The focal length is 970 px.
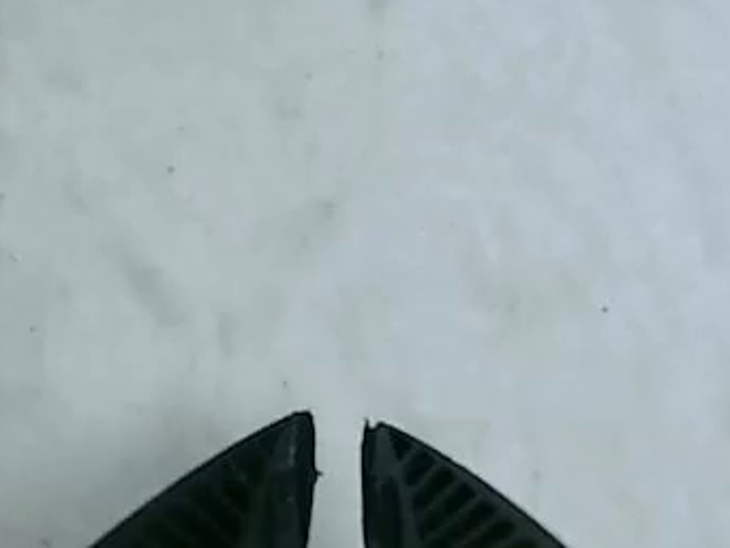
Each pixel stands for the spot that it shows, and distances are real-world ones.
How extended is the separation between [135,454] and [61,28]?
8.5cm

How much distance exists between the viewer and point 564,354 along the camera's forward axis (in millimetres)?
163

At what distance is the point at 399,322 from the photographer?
166 mm

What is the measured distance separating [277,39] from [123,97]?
0.101ft

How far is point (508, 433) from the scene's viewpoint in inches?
6.26

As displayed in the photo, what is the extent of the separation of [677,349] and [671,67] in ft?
0.175

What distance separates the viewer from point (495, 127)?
0.177 m

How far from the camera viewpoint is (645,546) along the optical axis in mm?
152

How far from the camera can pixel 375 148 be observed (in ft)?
0.577

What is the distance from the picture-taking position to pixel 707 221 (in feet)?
0.563

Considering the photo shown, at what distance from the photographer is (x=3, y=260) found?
17.2 centimetres

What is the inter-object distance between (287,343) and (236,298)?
12 millimetres

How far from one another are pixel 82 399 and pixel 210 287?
0.029 metres

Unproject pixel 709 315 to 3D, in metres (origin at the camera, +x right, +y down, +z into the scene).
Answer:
(0.058, 0.007, 0.166)

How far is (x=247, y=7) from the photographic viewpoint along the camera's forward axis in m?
0.187

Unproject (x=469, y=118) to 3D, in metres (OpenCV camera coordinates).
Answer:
(0.019, -0.028, 0.178)

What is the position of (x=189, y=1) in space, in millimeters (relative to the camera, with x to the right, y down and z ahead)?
(-34, -53, 188)
